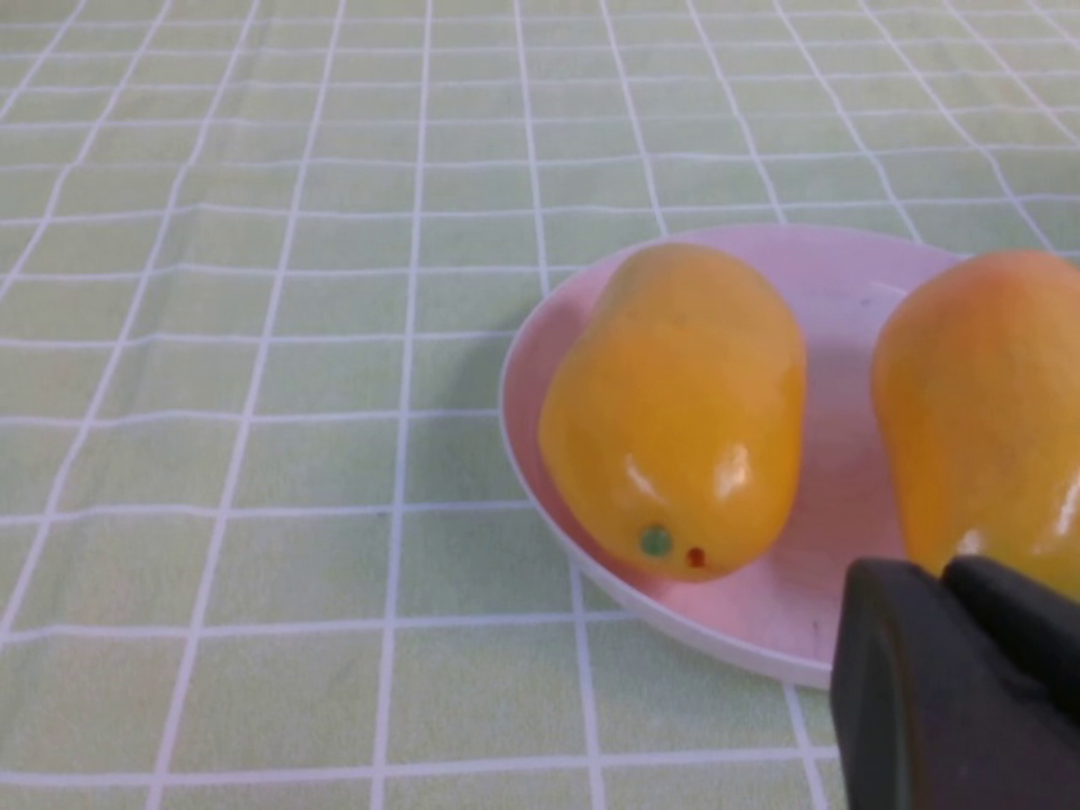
From the image, the width of the fruit at (x=669, y=437) is estimated at 2.5 inches.
